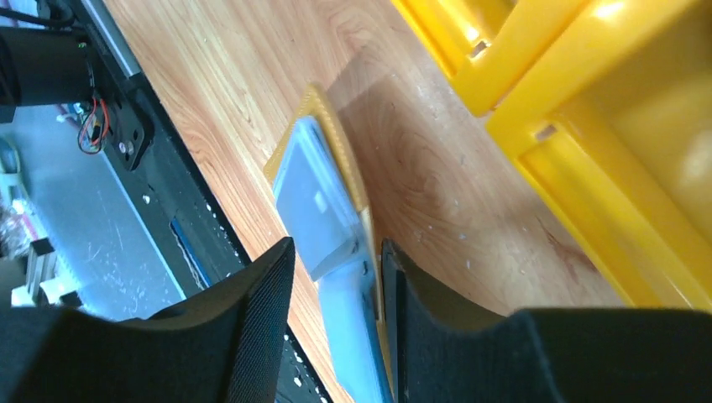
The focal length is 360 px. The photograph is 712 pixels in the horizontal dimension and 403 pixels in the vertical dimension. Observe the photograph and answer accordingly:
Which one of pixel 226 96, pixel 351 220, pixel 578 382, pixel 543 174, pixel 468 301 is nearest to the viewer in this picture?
pixel 578 382

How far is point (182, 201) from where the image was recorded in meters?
0.315

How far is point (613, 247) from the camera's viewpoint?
0.101 m

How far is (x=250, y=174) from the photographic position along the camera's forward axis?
0.250 meters

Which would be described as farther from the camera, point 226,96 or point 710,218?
point 226,96

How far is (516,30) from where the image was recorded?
76 millimetres

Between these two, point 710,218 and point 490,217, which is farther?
point 490,217

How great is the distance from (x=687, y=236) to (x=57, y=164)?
63.4 cm

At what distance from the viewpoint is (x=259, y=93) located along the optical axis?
0.729 feet

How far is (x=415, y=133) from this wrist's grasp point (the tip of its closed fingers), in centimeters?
6.4

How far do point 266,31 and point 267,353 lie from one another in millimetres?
176

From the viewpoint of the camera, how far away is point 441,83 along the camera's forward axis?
155mm

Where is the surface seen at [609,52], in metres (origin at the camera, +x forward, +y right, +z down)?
(0.060, 0.043, -0.025)

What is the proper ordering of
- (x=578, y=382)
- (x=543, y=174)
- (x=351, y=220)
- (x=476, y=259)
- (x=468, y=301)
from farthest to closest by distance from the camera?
(x=476, y=259)
(x=351, y=220)
(x=543, y=174)
(x=468, y=301)
(x=578, y=382)

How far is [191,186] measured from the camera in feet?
0.992

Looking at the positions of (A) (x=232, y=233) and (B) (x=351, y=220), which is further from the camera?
(A) (x=232, y=233)

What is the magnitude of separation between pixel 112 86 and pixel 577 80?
1.190ft

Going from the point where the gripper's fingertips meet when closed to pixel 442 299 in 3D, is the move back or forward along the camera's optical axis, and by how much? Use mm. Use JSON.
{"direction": "back", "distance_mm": 65}

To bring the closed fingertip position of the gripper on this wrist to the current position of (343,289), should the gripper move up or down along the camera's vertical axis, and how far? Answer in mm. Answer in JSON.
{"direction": "down", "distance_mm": 19}

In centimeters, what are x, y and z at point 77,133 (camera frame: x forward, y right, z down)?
(40.6, -31.2, -7.4)

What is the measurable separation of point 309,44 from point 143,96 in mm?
193

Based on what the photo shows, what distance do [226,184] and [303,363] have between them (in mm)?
151

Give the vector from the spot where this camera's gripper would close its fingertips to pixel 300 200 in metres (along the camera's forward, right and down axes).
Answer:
(0.022, -0.019, -0.019)

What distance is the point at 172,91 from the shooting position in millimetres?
279

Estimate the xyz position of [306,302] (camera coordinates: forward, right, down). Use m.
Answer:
(0.253, -0.032, 0.072)

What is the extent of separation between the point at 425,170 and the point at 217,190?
0.176 metres

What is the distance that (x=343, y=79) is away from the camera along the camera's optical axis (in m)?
0.184
